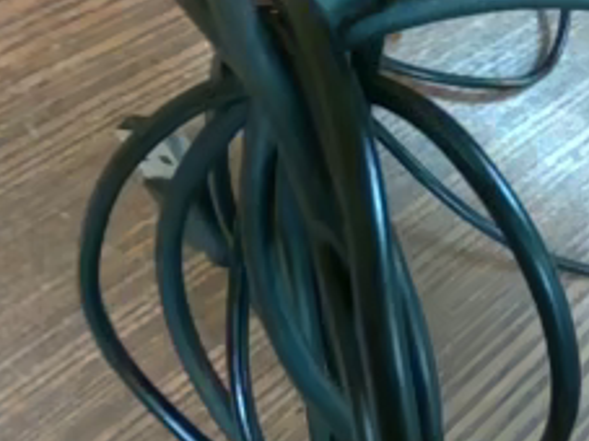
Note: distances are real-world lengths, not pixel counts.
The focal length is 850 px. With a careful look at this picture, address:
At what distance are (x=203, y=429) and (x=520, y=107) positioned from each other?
129 mm

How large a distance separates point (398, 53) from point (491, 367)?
0.299 feet

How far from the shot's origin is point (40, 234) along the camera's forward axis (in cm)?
19.5

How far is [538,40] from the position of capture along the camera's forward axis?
0.25m

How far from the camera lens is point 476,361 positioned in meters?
0.22

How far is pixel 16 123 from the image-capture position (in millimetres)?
199

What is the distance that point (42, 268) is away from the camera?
0.636 feet

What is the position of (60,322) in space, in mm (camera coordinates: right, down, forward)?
(-50, 22, 193)

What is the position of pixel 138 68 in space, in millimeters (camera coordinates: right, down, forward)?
(-37, -37, 211)

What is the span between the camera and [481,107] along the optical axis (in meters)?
0.24

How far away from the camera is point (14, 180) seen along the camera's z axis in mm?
196

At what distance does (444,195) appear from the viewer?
0.749ft

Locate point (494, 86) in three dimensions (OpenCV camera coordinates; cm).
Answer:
(6.0, -4.0, 24.4)

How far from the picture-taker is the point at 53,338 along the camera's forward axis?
19.1 centimetres
